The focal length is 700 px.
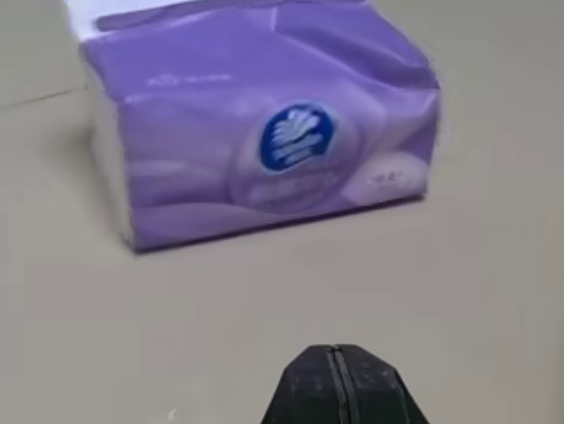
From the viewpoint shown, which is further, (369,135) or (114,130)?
(369,135)

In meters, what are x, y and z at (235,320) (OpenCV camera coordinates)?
(-0.015, 0.034, 0.215)

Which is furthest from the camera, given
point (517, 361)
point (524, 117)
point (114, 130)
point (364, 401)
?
point (524, 117)

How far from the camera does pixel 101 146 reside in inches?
10.23

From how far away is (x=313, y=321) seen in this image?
0.215 meters

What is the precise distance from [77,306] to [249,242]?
0.066 meters

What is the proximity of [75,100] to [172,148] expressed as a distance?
0.161 meters

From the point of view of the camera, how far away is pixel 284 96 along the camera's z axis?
23.5 centimetres

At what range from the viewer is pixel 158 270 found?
237mm

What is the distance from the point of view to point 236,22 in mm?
255

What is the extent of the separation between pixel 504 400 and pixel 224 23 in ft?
0.515

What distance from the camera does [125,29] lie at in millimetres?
245

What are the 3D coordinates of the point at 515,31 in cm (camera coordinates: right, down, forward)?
(15.1, -11.6, 47.2)

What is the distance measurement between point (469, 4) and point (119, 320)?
40.9cm

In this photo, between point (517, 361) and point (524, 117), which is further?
point (524, 117)

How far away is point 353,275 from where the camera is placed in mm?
235

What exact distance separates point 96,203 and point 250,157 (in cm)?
7.5

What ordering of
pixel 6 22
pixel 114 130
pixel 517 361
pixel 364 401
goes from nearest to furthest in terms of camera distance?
pixel 364 401, pixel 517 361, pixel 114 130, pixel 6 22

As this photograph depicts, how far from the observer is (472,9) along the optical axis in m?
0.515

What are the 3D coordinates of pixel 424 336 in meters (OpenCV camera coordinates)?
(0.043, 0.038, 0.210)

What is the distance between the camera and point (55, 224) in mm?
262

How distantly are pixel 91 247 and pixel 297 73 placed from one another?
94 millimetres
